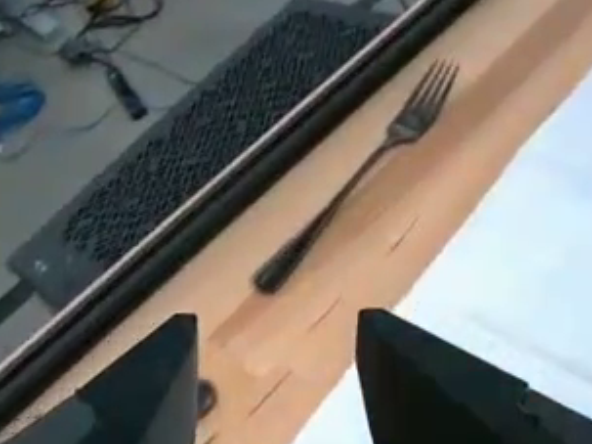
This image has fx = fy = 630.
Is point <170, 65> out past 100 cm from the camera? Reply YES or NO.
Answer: YES.
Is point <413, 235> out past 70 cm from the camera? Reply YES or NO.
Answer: NO.
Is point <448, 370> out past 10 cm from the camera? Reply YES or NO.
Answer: NO.
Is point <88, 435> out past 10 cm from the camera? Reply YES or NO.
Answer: NO.
